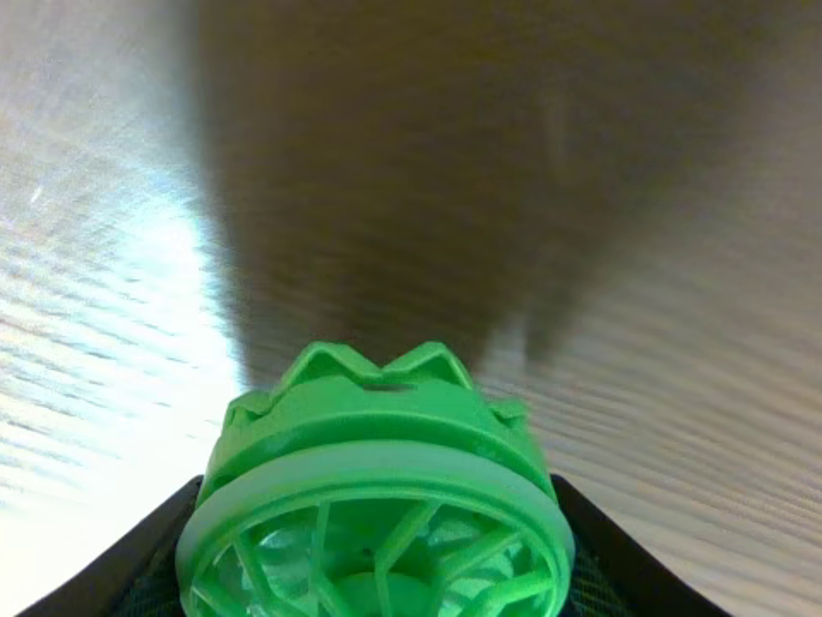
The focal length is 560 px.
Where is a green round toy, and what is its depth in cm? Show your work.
Position in the image: (375, 513)
Edge pixels: (204, 479), (548, 479)
Span in the image = 548 - 204 = 344 px
Actual span ≈ 4.5 cm
Distance from the camera = focal length · actual span / span in the image = 560 · 4.5 / 344 = 7.3 cm
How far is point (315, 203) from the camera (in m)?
0.092
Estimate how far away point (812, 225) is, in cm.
9.4
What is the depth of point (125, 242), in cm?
9.5
